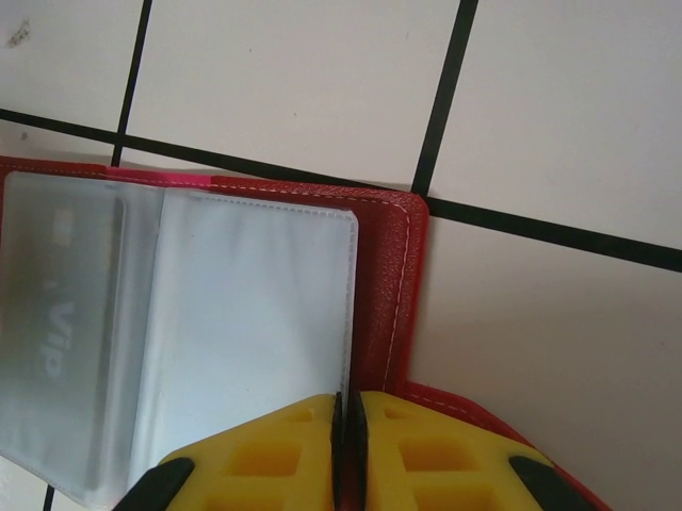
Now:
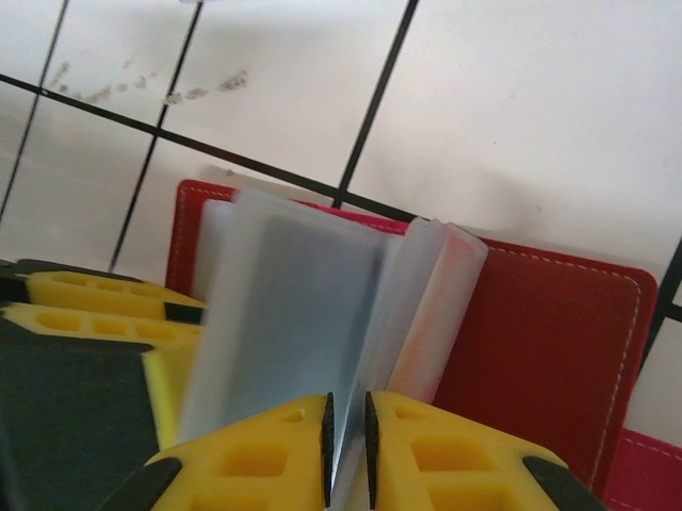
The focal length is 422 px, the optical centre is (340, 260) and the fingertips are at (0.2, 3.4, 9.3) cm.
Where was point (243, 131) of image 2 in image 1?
[31, 88]
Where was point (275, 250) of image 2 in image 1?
out of view
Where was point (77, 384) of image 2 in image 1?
out of view
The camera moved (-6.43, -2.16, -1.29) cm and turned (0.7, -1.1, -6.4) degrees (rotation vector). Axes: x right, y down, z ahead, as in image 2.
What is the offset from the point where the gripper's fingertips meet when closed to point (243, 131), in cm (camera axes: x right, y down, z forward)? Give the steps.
Match in image 1: (31, 88)
Lens distortion: small
Corrected for the turn = (31, 88) rotated by (-0.7, 1.1, 6.4) degrees = (65, 64)
Disparity in x = 65 - 243 = -178 px
Pixels from centre = 65 - 340 = -275 px
Depth = (focal length × move right - pixels from centre × move ahead) / disparity = (422 × (-6.43) - (-275) × (-1.29)) / (-178) = (-2713.46 - 354.75) / (-178) = -3068.21 / (-178) = 17.2 cm
Right of the camera = (x - centre x) × depth / focal length = (243 - 340) × 17.2 / 422 = -4.0 cm
Down from the camera = (y - centre y) × depth / focal length = (131 - 260) × 17.2 / 422 = -5.3 cm
From the fingertips = (right, down, depth) - fingertips = (-4.0, -5.3, 17.2) - (0.2, 3.4, 9.3) = (-4.2, -8.7, 7.9) cm
Between the fingers? no
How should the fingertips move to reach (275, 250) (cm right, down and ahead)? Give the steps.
Match in image 1: out of view, so can't triangulate
Estimated depth ≈ 9.7 cm
Right of the camera = (x - centre x) × depth / focal length = (275 - 340) × 9.7 / 422 = -1.5 cm
Down from the camera = (y - centre y) × depth / focal length = (250 - 260) × 9.7 / 422 = -0.2 cm
From the fingertips = (right, down, depth) - fingertips = (-1.5, -0.2, 9.7) - (0.2, 3.4, 9.3) = (-1.7, -3.6, 0.4) cm
Between the fingers? no
